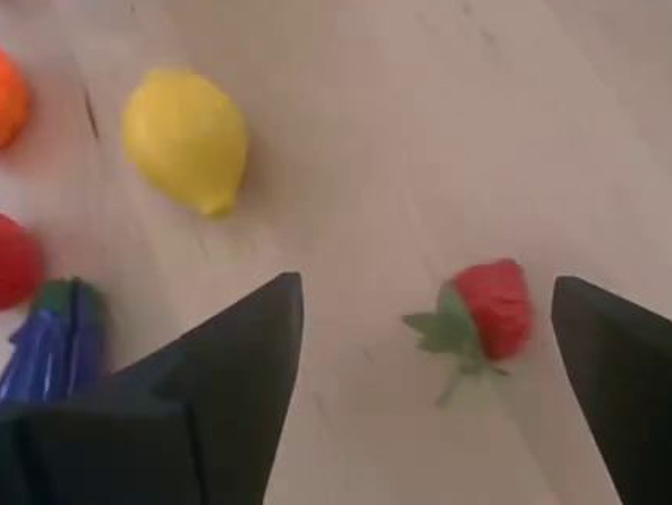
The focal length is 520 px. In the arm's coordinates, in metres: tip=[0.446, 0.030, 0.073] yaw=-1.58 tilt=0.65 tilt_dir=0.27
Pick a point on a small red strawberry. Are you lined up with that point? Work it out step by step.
Small red strawberry: at (486, 311)
Where the gripper would land if lowered straight down: (457, 319)
Gap right in the image ≈ 0.009 m
Gap up in the image ≈ 0.003 m
Image right, in the arm's axes = (cos(yaw), sin(yaw)) = (cos(-1.58), sin(-1.58)) = (-0.009, -1.000)
Image up, in the arm's axes = (-sin(yaw), cos(yaw)) = (1.000, -0.009)
Move = gap right · image right + gap up · image up = 0.009 · (-0.009, -1.000) + 0.003 · (1.000, -0.009) = (0.003, -0.009) m
Target = tip + move = (0.446, 0.030) + (0.003, -0.009) = (0.449, 0.021) m
Distance to move = √(0.003² + (-0.009)²) = 0.009 m
Lined up (within 0.02 m)? 0.009 < 0.02, so yes
